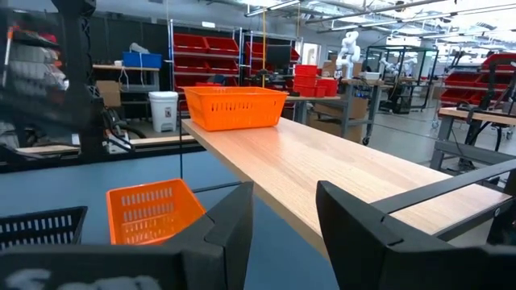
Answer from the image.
est. length of the white bin at pixel (164,99): 0.5 m
which farther the red basket at pixel (189,43) or the black basket at pixel (52,226): the red basket
the black basket at pixel (52,226) / the red basket at pixel (189,43) distance: 3.7 m
